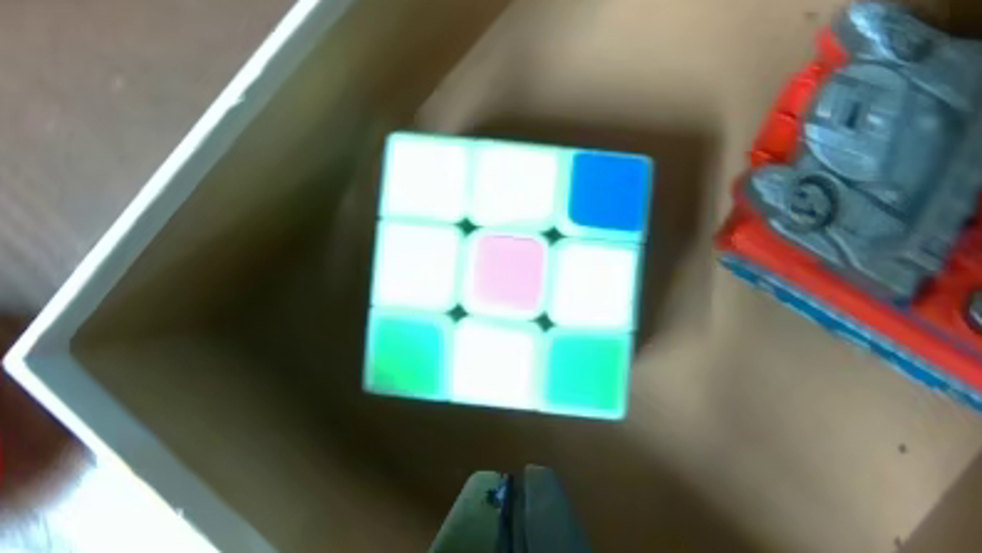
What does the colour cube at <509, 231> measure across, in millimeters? 56 mm
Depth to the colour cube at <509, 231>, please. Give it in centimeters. 17.1 cm
